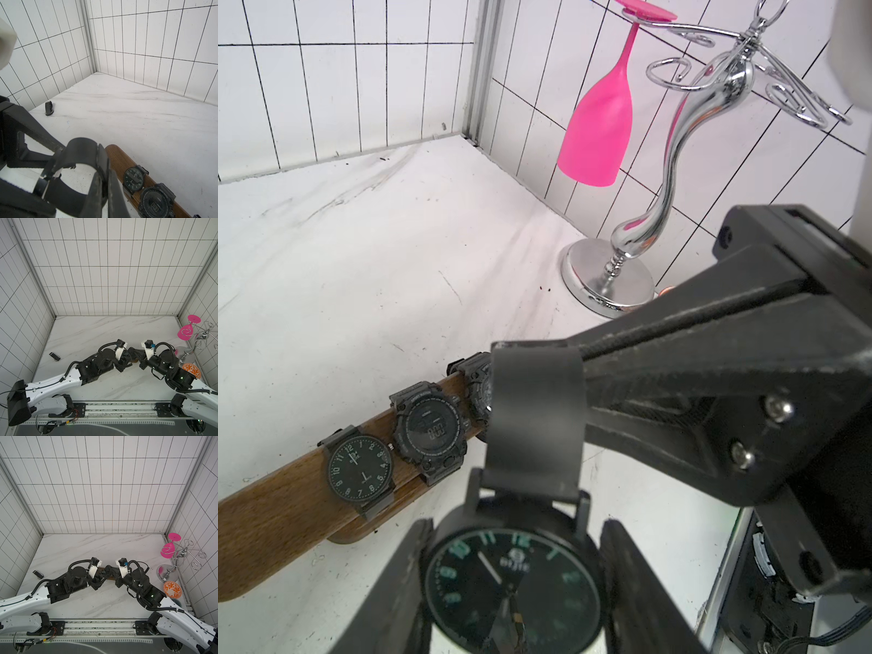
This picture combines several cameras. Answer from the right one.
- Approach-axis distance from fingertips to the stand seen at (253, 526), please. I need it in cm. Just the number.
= 7.3
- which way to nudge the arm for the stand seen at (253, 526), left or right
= left
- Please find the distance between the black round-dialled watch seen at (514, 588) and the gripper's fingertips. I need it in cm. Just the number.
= 1.9
